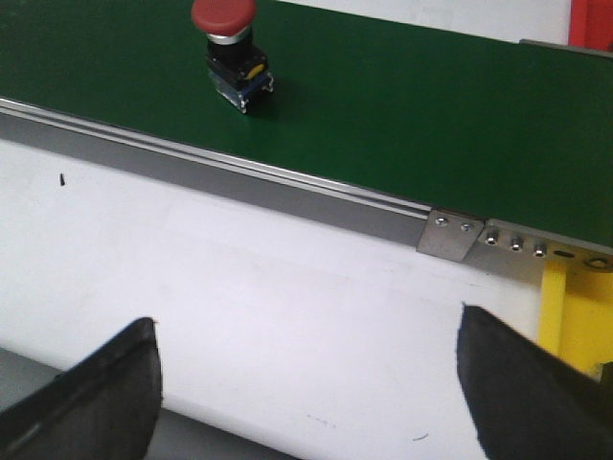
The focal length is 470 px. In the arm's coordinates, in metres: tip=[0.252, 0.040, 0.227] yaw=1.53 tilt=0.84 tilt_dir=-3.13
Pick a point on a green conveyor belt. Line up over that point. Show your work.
Green conveyor belt: pixel (486, 128)
Going straight down, the gripper lands at: (333, 421)
Error right in the image ≈ 0.110 m
Error up in the image ≈ 0.174 m
Image right, in the arm's axes = (cos(yaw), sin(yaw)) = (cos(1.53), sin(1.53)) = (0.041, 0.999)
Image up, in the arm's axes = (-sin(yaw), cos(yaw)) = (-0.999, 0.041)
Move = error right × image right + error up × image up = 0.110 × (0.041, 0.999) + 0.174 × (-0.999, 0.041) = (-0.169, 0.117) m
New position = tip + move = (0.252, 0.040) + (-0.169, 0.117) = (0.083, 0.157) m
Length of the move = √((-0.169)² + 0.117²) = 0.206 m
Lined up already (within 0.02 m)? 0.206 ≥ 0.02, so no
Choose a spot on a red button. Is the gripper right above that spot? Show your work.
Red button: pixel (224, 18)
Going straight down, the gripper lands at: (333, 421)
Error right in the image ≈ -0.051 m
Error up in the image ≈ 0.203 m
Image right, in the arm's axes = (cos(yaw), sin(yaw)) = (cos(1.53), sin(1.53)) = (0.041, 0.999)
Image up, in the arm's axes = (-sin(yaw), cos(yaw)) = (-0.999, 0.041)
Move = error right × image right + error up × image up = -0.051 × (0.041, 0.999) + 0.203 × (-0.999, 0.041) = (-0.205, -0.043) m
New position = tip + move = (0.252, 0.040) + (-0.205, -0.043) = (0.047, -0.003) m
Length of the move = √((-0.205)² + (-0.043)²) = 0.209 m
Lined up (within 0.02 m)? 0.209 ≥ 0.02, so no
